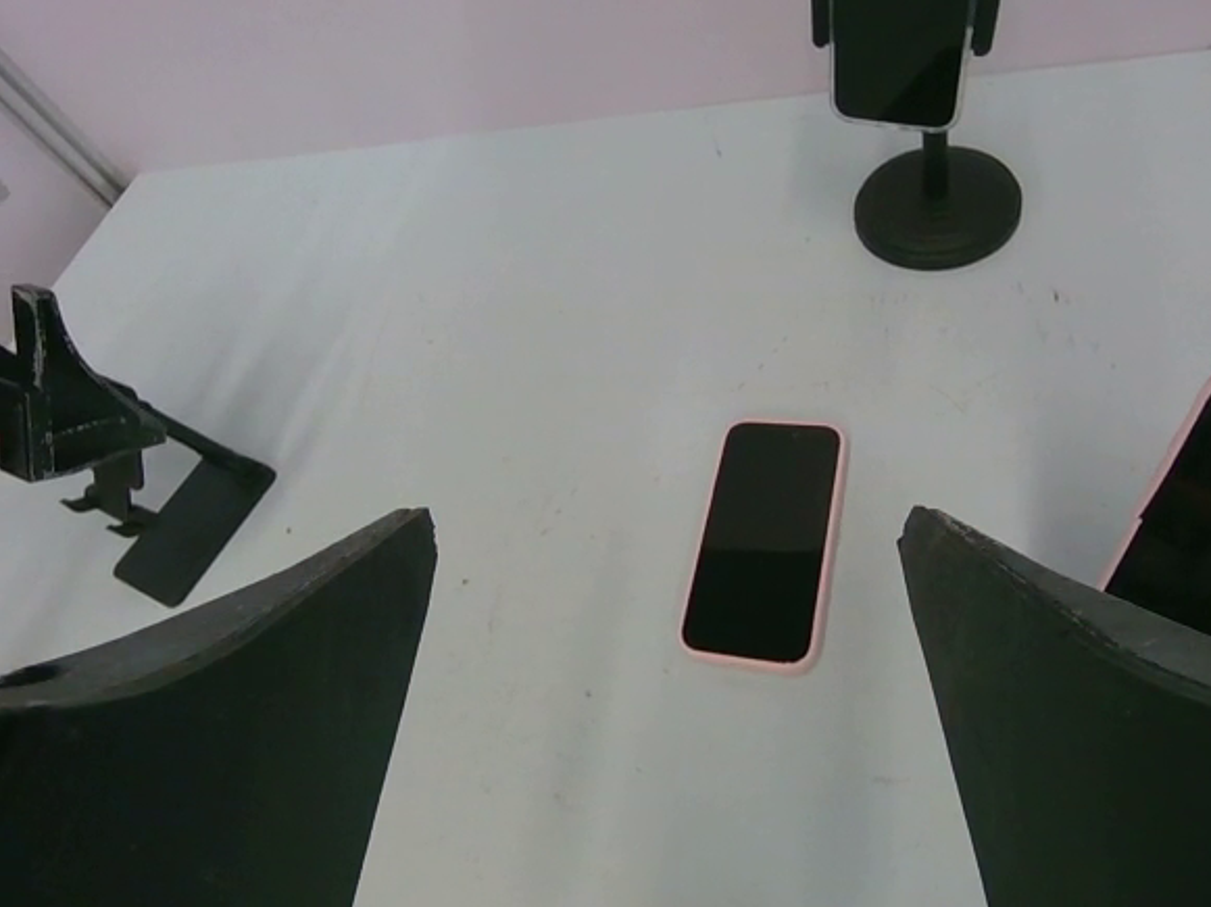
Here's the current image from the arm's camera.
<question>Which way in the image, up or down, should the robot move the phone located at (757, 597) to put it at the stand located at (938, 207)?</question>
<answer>up</answer>
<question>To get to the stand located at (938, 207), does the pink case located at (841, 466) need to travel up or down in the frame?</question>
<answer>up</answer>
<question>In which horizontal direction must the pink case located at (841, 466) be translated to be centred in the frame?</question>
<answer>left</answer>
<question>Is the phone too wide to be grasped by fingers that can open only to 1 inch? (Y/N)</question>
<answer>Y</answer>
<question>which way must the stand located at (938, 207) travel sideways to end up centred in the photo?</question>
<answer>left</answer>
